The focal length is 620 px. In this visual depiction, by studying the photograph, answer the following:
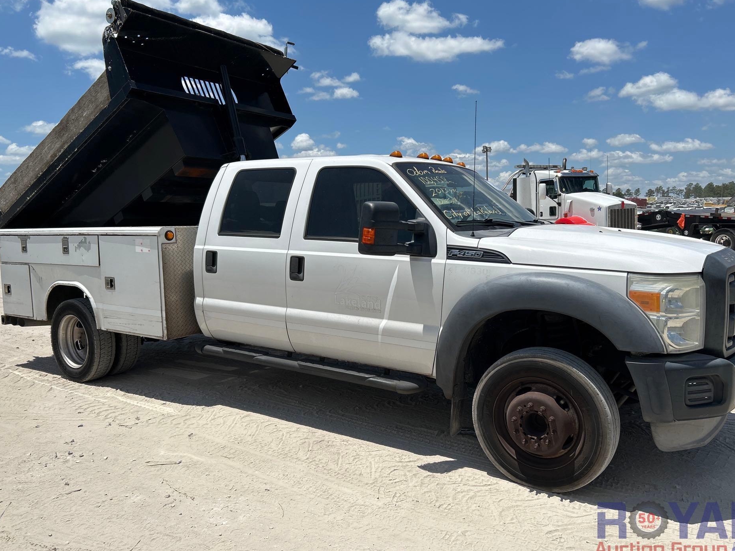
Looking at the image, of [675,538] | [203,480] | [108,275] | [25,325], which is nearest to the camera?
[675,538]

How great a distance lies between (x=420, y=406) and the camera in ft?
17.3

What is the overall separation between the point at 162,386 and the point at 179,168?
210 centimetres

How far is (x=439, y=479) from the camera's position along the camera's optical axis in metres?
3.93

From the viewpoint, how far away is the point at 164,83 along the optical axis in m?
5.84

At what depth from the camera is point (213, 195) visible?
5.35 metres

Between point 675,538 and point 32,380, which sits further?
point 32,380

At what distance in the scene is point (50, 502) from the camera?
146 inches

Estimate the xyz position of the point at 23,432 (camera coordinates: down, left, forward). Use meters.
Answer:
(1.22, 2.68, 4.89)

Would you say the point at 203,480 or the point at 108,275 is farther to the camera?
the point at 108,275

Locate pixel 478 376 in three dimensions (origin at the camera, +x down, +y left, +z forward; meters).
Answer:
(0.69, -0.76, 4.26)

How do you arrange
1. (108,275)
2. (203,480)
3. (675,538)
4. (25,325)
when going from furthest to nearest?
(25,325) → (108,275) → (203,480) → (675,538)

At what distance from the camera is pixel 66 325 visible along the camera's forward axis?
20.9ft

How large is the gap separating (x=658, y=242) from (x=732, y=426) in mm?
1852

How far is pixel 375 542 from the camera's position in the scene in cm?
321

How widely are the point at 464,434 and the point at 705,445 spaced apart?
1.64 metres

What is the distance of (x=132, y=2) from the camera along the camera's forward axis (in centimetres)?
540

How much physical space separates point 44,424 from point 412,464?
10.0 ft

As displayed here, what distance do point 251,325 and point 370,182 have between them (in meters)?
1.55

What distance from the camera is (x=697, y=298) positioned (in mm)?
3388

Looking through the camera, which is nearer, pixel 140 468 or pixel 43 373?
pixel 140 468

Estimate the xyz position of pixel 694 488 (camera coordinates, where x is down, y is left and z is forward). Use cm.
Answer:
(128, -197, 372)

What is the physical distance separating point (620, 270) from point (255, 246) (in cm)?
277
